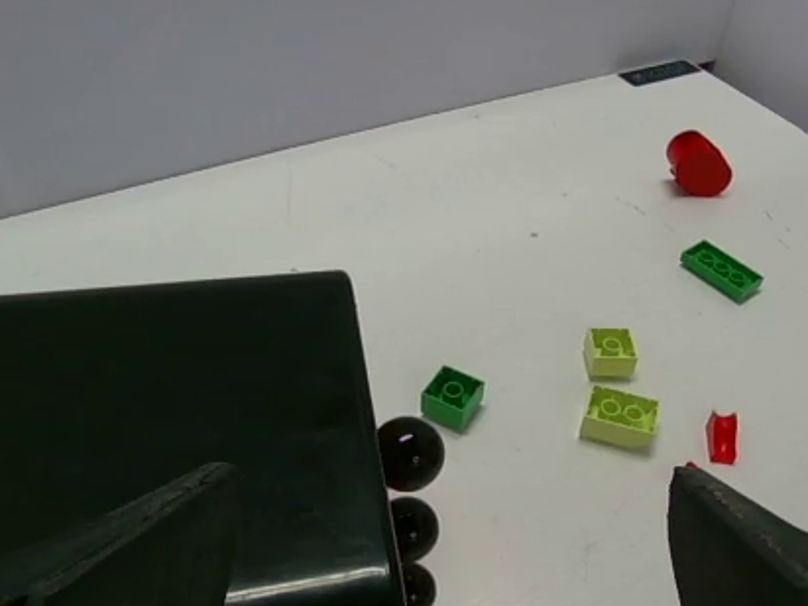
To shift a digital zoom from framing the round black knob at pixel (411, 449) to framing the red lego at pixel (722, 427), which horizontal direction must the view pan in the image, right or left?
right
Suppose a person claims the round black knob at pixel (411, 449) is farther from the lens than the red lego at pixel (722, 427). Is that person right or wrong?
wrong
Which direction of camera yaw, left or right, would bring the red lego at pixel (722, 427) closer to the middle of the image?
right
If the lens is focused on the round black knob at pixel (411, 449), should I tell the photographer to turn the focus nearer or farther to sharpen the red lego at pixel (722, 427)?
farther
